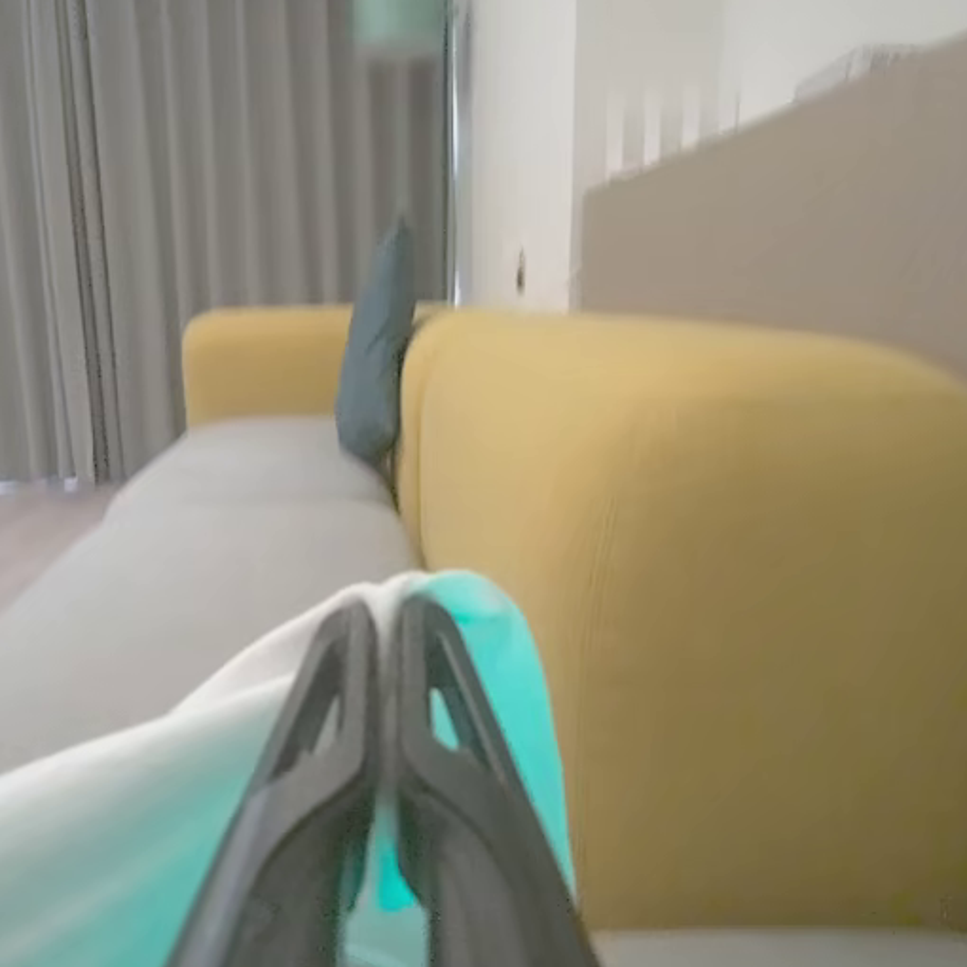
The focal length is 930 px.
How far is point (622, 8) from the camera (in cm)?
170.1
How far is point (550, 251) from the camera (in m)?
2.01
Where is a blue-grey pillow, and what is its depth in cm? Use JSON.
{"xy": [387, 300], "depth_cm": 189.9}
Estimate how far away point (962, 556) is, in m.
0.56
